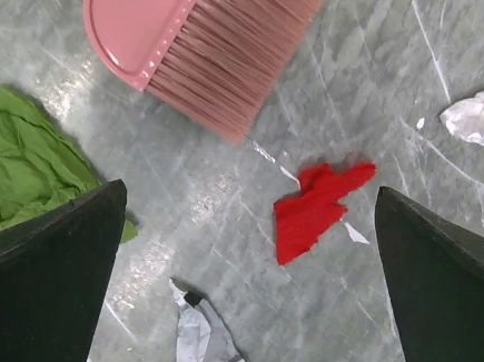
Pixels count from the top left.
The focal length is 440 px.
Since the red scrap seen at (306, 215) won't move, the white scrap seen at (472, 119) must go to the left in the image to meet it.
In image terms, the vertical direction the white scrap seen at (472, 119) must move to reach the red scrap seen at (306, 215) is down.
